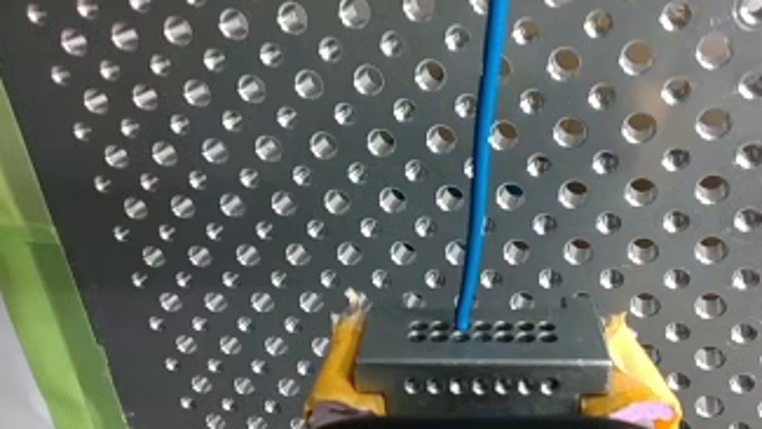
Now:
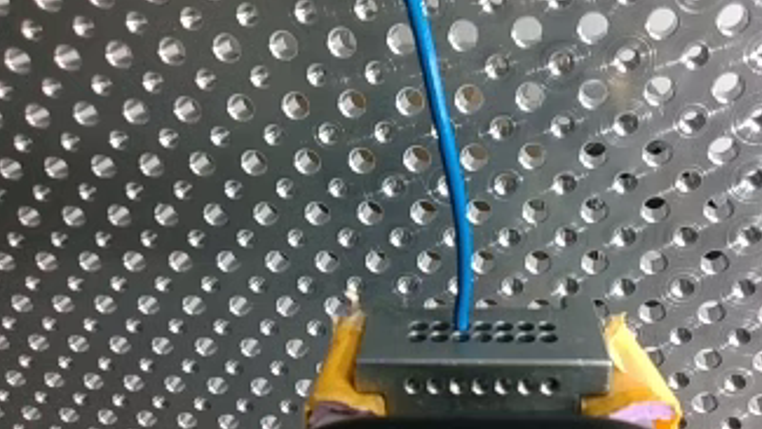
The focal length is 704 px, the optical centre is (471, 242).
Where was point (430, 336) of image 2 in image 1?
on the gripper
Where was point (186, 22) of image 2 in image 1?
out of view
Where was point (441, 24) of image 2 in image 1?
out of view
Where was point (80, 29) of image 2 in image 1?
out of view
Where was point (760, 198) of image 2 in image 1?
out of view
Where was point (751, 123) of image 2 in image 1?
out of view
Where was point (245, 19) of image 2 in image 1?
out of view
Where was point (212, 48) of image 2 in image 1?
out of view
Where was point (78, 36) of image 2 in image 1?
out of view
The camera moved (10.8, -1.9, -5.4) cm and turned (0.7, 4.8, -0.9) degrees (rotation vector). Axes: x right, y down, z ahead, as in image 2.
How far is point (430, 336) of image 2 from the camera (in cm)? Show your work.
In image 1: it moves with the camera, so can't triangulate
Estimated depth ~ 12.9 cm
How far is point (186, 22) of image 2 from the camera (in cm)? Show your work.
In image 1: out of view, so can't triangulate
Estimated depth ~ 23.5 cm
